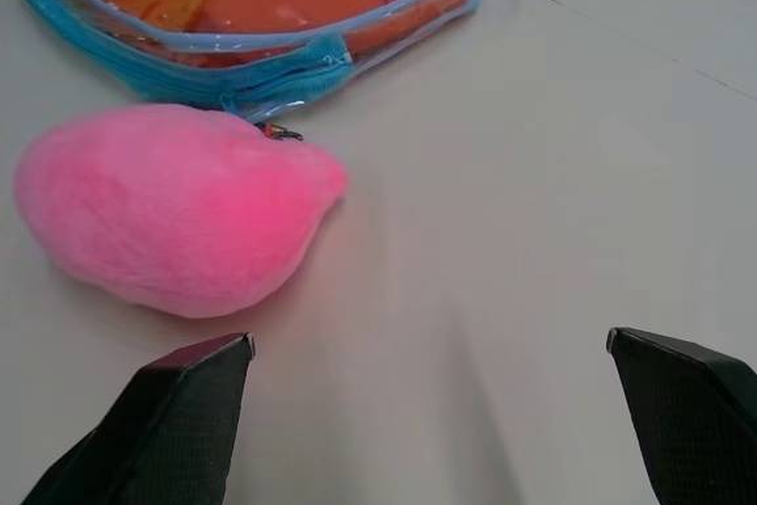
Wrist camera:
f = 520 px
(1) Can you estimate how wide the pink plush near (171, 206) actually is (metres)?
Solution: approx. 0.09 m
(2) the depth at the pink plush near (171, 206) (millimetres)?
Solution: approx. 141 mm
